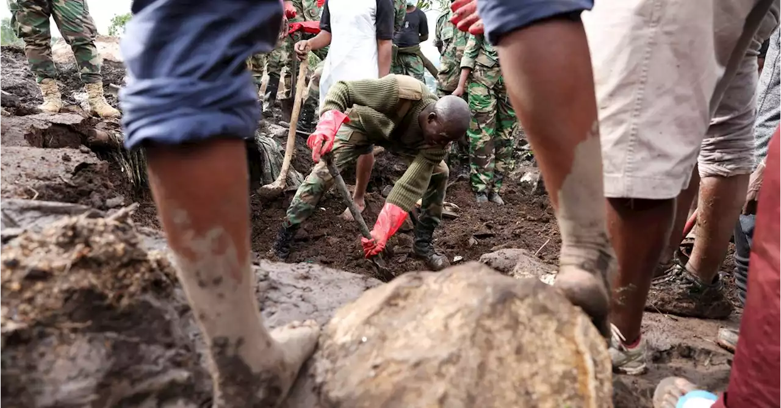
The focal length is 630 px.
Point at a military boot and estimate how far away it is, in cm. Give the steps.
Pixel: (428, 248)
Endpoints: (416, 226), (440, 270)
Size in pixels = sqrt((440 - 416)^2 + (270 - 226)^2) = 50 px
Physical size: about 26.4 cm
Distance = focal length * physical size / size in pixels = 630 * 26.4 / 50 = 332.6 cm
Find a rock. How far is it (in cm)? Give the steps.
Pixel: (519, 264)
Endpoints: (482, 254), (555, 274)
Size in pixels = sqrt((555 - 482)^2 + (274 - 254)^2) = 76 px
Physical size: about 29.8 cm
Distance = focal length * physical size / size in pixels = 630 * 29.8 / 76 = 247.0 cm
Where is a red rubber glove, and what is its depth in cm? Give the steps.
Pixel: (384, 229)
Endpoints: (365, 256), (399, 207)
Size in pixels = sqrt((399 - 365)^2 + (256 - 207)^2) = 60 px
Physical size: about 29.3 cm
Distance = focal length * physical size / size in pixels = 630 * 29.3 / 60 = 307.6 cm
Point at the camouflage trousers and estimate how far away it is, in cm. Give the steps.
Pixel: (349, 155)
Endpoints: (305, 178), (446, 186)
Size in pixels = sqrt((446 - 305)^2 + (186 - 178)^2) = 141 px
Physical size: about 70.9 cm
Distance = focal length * physical size / size in pixels = 630 * 70.9 / 141 = 316.8 cm
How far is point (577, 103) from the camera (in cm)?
127.0
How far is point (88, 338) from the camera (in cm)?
123.8
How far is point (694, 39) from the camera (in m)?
1.462
